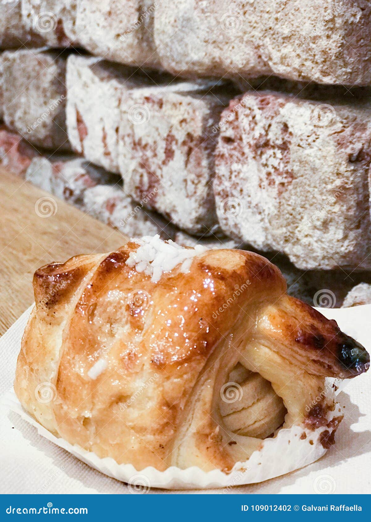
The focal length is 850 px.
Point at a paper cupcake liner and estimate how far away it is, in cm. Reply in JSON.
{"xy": [194, 477], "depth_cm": 22.5}
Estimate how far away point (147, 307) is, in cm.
23.3
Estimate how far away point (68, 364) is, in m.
0.234
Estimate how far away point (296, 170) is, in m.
0.297
